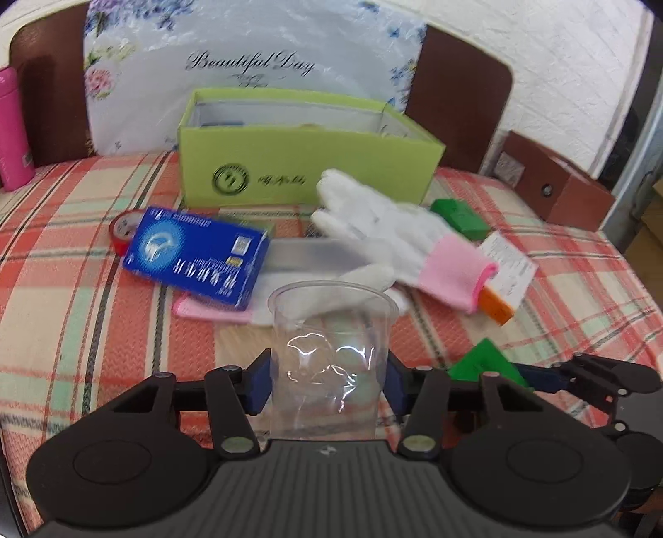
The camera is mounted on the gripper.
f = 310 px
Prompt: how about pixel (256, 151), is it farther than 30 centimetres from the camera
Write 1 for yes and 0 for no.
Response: 0

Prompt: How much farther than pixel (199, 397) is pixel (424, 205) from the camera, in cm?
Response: About 29.3 centimetres.

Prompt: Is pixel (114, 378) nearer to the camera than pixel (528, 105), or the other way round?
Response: Pixel (114, 378).

